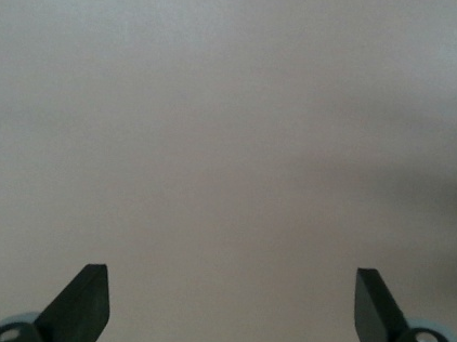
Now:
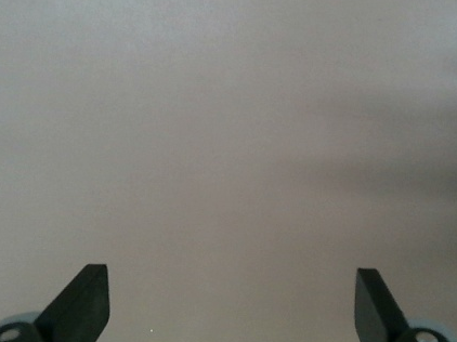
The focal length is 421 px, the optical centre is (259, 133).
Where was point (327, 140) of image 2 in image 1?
[303, 164]
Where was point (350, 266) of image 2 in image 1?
[318, 293]
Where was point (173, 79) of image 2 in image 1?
[149, 92]
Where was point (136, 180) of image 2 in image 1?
[106, 191]
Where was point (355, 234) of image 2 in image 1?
[326, 261]
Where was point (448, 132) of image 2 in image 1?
[427, 165]
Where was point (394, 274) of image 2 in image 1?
hidden
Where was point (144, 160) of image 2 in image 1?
[115, 172]
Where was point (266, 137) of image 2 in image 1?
[241, 158]
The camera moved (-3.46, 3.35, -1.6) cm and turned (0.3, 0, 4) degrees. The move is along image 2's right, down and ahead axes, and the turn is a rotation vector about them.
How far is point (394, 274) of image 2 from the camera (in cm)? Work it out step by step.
In image 1: hidden, so can't triangulate
Depth by eye ≈ 64.7 cm
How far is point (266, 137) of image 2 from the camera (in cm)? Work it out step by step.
In image 1: (241, 158)
Lens distortion: small
Without the rotation = (241, 158) rotated by (-0.3, 0, -4) degrees = (243, 161)
Parallax in y = 161 - 137 = 24 px
Pixels from centre = 161 - 133 = 28 px
Depth = (focal length · move down - pixels from centre · move ahead) / parallax = (421 · 3.35 - 28 · (-1.6)) / 24 = (1410.35 - (-44.8)) / 24 = 1455.15 / 24 = 60.6 cm
